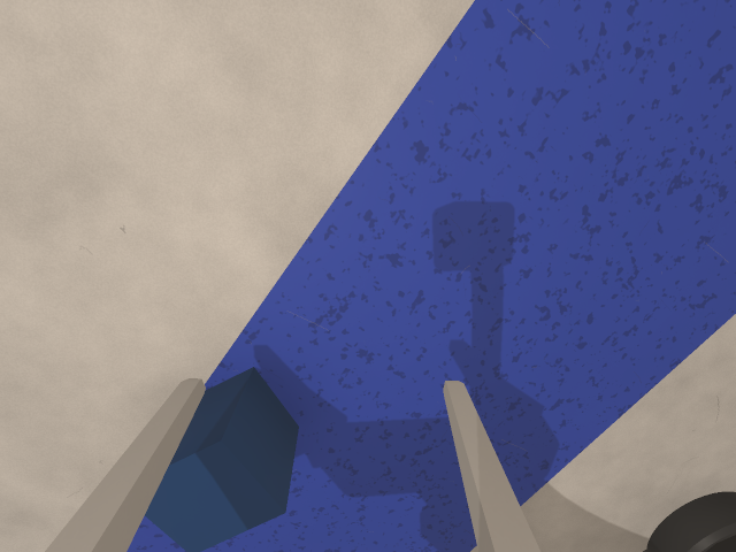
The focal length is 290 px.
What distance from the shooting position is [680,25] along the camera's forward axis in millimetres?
119

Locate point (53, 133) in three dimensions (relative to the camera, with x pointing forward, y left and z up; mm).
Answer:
(110, 118, 53)

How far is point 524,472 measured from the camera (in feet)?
0.62

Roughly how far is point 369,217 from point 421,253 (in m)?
0.03

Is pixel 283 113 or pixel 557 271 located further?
pixel 557 271

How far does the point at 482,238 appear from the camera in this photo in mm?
138

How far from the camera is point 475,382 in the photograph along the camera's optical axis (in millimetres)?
164

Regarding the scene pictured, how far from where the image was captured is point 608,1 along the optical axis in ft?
0.37

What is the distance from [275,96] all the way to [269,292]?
81 mm

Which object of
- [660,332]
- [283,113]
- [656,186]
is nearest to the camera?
[283,113]

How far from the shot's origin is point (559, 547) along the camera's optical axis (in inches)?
8.72

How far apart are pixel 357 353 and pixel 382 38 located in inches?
5.35

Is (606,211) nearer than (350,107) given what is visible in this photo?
No

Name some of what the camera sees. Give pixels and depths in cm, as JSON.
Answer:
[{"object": "cube", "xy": [228, 466], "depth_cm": 10.9}]

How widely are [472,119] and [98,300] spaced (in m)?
0.18

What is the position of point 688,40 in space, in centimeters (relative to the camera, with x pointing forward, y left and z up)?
(12.1, -13.1, 9.7)

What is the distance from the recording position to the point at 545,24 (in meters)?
0.11

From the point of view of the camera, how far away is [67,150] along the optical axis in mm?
112
